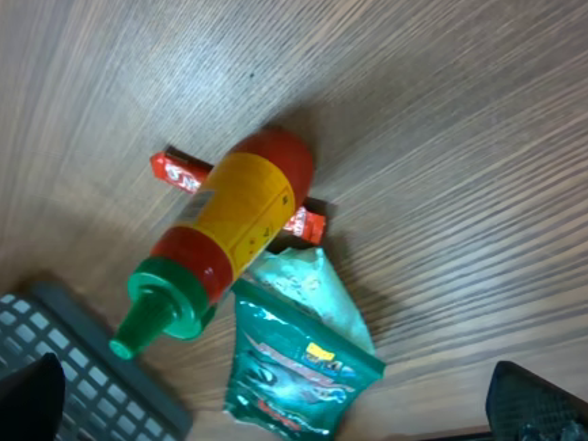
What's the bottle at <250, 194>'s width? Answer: Looks like 44 millimeters.
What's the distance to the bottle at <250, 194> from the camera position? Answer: It's roughly 251 millimeters from the lens.
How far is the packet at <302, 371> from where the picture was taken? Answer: Estimated at 387 millimeters.
